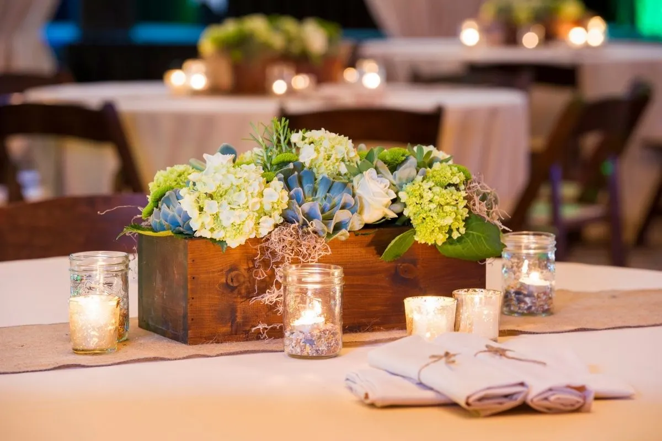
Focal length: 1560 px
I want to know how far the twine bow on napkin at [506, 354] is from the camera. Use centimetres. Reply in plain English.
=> Roughly 189 cm.
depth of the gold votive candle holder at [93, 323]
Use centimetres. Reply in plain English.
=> 204 cm, roughly.
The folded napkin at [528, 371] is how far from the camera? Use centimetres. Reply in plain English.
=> 184 cm, roughly.
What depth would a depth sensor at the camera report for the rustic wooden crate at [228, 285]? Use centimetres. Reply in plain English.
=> That's 209 cm.
